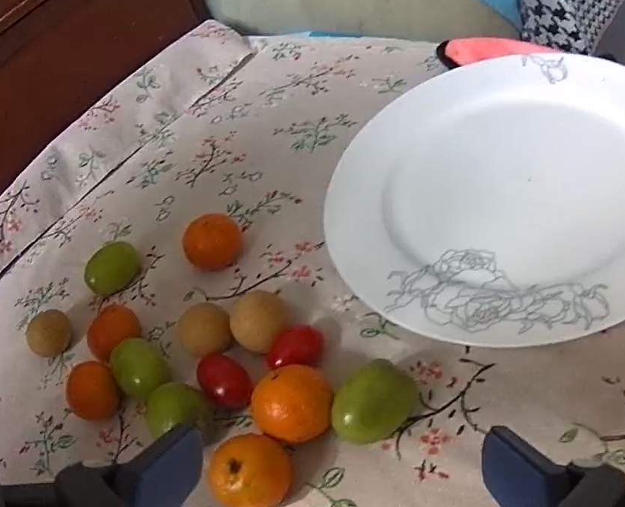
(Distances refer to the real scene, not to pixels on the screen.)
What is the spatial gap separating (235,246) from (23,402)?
15.7 cm

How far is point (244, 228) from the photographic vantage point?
12.97 inches

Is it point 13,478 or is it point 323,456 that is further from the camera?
point 13,478

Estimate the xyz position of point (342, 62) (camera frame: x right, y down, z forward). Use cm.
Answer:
(2.4, -16.1, 45.1)

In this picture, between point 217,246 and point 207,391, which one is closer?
point 207,391

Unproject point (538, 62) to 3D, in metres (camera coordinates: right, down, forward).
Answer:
(0.136, -0.120, 0.310)

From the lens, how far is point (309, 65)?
1.517 feet

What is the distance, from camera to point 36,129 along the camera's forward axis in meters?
0.432

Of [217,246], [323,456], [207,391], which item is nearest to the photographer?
[323,456]

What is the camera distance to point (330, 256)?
11.40 inches

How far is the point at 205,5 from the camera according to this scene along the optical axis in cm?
55.6

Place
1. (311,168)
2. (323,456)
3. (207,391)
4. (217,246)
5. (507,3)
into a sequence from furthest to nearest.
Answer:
(507,3)
(311,168)
(217,246)
(207,391)
(323,456)

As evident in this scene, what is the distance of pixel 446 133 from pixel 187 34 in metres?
0.318

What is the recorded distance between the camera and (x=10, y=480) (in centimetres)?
25.5

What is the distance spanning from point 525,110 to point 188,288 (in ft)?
0.711

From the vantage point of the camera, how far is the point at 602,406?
189 mm

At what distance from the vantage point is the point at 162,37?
51.4 centimetres

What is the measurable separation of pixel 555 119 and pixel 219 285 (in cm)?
20.7

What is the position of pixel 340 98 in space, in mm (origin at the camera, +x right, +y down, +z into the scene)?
(20, -117, 411)

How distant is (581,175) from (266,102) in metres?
0.258

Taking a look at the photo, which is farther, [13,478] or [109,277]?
[109,277]

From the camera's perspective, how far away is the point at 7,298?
371 millimetres

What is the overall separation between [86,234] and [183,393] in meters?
0.201
